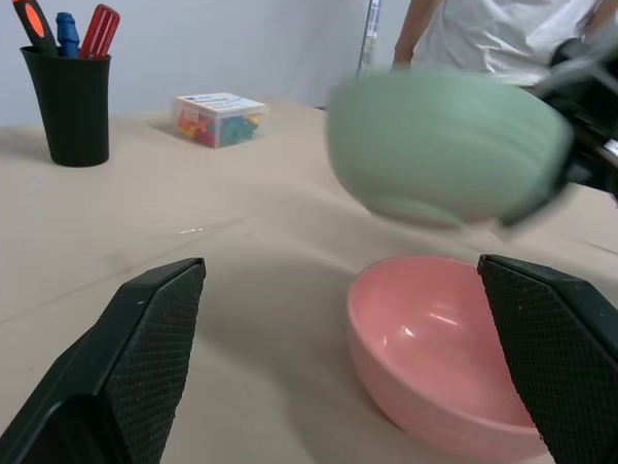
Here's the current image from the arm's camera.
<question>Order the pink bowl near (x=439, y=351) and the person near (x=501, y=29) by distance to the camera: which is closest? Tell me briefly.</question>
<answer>The pink bowl is in front.</answer>
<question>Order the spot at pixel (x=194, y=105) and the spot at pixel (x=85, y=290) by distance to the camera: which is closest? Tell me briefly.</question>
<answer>The spot at pixel (x=85, y=290) is in front.</answer>
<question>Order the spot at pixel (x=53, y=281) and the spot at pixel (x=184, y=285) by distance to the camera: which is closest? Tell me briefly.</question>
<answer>The spot at pixel (x=184, y=285) is in front.</answer>
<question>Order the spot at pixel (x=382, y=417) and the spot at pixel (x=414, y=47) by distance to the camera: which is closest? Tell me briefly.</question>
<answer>The spot at pixel (x=382, y=417) is in front.</answer>
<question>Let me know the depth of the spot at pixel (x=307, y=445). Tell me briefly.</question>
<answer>Its depth is about 7.9 inches.</answer>
